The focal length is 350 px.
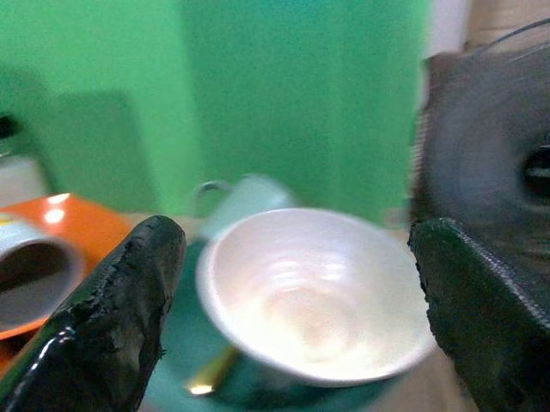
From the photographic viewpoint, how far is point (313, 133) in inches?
14.19

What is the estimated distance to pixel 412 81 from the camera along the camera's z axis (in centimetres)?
31.2

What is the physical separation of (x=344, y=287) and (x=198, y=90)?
25.9cm

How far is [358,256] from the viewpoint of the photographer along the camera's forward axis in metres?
0.269

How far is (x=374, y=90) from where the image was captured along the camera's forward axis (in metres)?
0.325

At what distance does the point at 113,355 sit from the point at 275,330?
173 millimetres

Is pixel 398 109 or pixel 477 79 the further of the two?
pixel 477 79

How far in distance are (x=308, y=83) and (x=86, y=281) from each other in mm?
315

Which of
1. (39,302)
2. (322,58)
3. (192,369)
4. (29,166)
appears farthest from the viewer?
(29,166)

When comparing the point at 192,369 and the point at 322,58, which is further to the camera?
the point at 322,58

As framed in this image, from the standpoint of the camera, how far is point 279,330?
0.225m

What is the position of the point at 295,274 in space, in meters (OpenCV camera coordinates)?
(0.015, 0.054, 0.264)

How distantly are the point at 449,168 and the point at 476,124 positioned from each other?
0.082m

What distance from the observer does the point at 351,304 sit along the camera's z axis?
0.245m

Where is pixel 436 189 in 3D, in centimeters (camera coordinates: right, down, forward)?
(29.0, -2.5, 61.8)

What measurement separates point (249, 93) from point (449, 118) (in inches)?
14.43

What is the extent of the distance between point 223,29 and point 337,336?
0.983ft

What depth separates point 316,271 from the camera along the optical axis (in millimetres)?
268

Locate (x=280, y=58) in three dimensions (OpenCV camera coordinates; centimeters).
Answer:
(0.6, -14.2, 34.0)

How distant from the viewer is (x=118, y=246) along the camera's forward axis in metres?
0.076

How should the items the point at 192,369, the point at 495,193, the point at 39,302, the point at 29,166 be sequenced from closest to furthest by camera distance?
the point at 192,369
the point at 39,302
the point at 29,166
the point at 495,193

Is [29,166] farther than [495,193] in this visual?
No

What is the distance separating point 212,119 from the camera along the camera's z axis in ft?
1.269
